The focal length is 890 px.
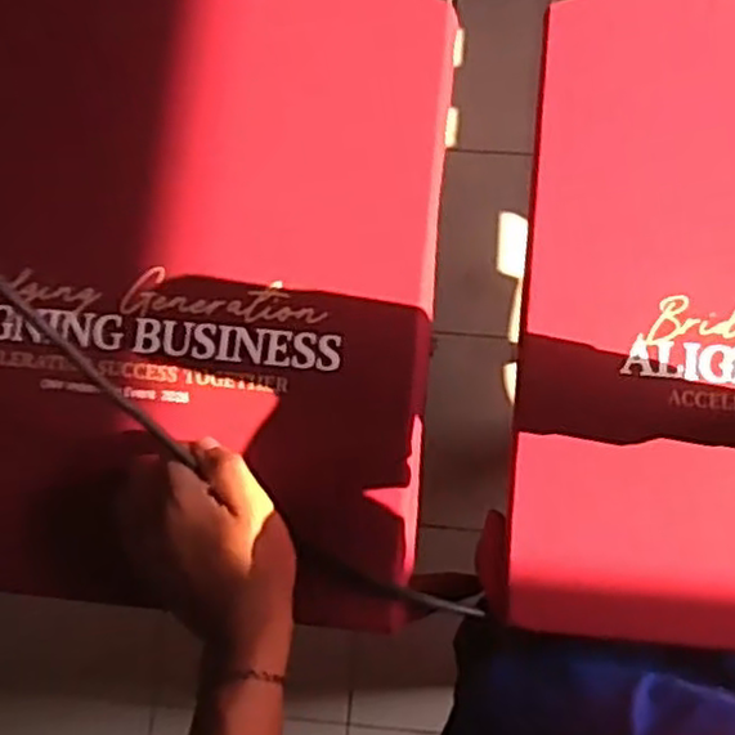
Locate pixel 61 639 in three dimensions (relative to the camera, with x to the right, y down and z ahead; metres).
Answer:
(-0.562, 0.507, 1.757)

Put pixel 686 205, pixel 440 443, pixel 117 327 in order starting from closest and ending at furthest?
pixel 686 205 → pixel 117 327 → pixel 440 443

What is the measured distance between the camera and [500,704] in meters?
0.523

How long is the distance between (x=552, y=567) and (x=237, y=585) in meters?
0.189

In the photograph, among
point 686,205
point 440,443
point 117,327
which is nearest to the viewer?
point 686,205

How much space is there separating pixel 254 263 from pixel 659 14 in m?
0.311

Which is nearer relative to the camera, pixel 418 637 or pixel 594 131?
pixel 594 131

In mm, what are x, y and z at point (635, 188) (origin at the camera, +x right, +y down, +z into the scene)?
(174, -116, 552)

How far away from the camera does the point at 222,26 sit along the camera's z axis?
2.011 feet

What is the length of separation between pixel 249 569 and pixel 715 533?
28.0 cm

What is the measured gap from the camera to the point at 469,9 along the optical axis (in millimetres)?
1507

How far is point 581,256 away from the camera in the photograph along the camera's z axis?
0.555m

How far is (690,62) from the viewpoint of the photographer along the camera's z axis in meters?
0.551

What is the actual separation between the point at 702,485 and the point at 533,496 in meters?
0.105

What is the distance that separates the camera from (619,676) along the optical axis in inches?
20.52

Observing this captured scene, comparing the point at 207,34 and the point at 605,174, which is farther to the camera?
the point at 207,34

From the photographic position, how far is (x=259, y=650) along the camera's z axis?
0.503 metres

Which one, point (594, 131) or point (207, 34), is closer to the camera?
point (594, 131)

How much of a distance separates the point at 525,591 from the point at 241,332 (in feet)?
0.800

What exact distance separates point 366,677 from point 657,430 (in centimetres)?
106.0

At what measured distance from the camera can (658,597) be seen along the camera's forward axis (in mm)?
533

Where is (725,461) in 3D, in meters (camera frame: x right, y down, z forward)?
(0.223, 0.058, 0.528)

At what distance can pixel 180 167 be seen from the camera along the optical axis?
0.615 meters
